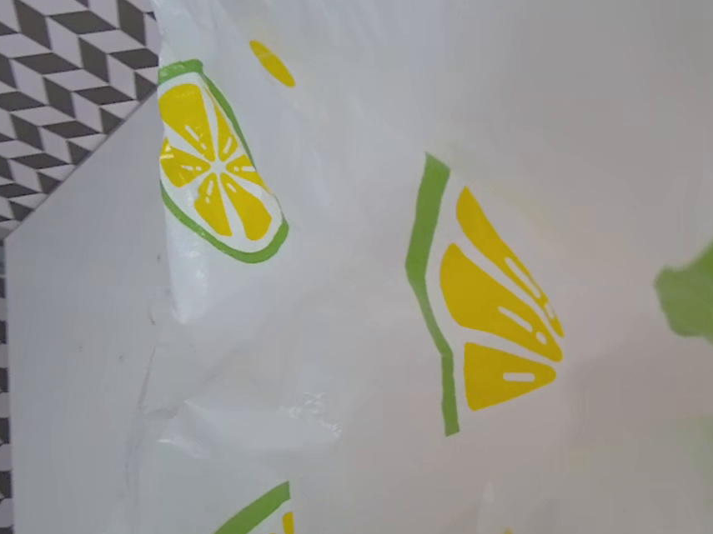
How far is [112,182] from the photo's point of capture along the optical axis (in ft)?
2.08

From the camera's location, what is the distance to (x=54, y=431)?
572 mm

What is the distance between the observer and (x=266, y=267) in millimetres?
228

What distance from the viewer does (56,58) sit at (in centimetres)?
61.3

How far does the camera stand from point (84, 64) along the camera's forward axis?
0.62m

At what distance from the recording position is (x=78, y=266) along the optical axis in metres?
0.63

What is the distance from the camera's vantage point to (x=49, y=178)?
73.1 cm

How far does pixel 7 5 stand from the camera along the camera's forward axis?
1.865 ft
